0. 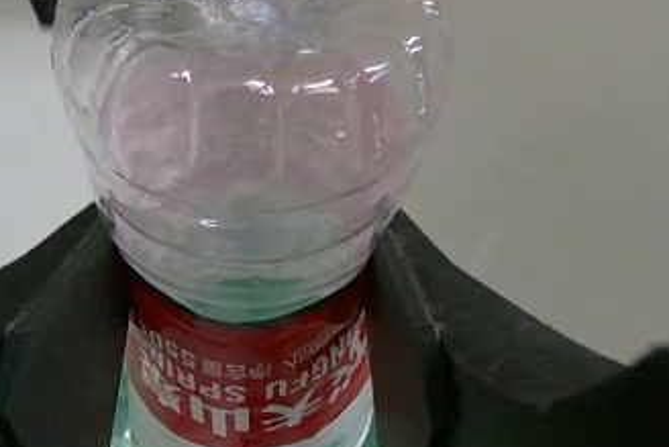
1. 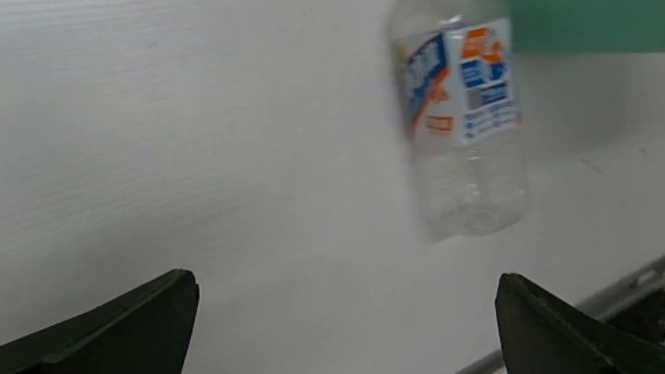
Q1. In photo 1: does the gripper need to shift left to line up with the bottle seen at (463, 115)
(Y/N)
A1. N

